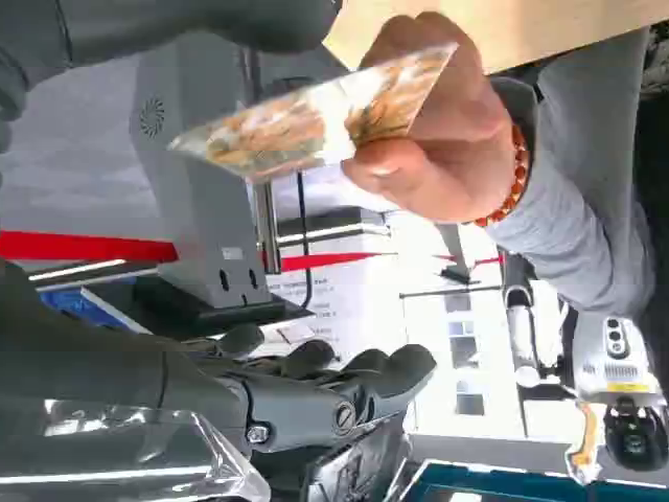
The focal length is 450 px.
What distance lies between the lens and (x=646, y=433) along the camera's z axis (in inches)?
62.59

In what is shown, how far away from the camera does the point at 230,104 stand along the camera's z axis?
1.161m

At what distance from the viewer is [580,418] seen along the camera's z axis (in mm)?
1610

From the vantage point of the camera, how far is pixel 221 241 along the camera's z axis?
104.0 cm

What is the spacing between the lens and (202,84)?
108.6 centimetres

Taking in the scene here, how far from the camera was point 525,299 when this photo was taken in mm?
1756

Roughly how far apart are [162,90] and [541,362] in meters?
1.622

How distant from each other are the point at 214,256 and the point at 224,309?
0.121 metres

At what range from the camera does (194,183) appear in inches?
40.03

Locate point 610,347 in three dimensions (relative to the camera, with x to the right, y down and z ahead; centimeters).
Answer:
(89.9, 31.7, 154.0)

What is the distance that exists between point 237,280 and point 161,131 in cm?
40.2

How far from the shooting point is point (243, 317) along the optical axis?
1.032 meters

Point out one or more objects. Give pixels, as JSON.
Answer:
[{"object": "card", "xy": [316, 114]}]

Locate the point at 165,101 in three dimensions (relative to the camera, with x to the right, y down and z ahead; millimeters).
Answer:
(-402, -355, 1046)

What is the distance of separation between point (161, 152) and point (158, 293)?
0.336 meters
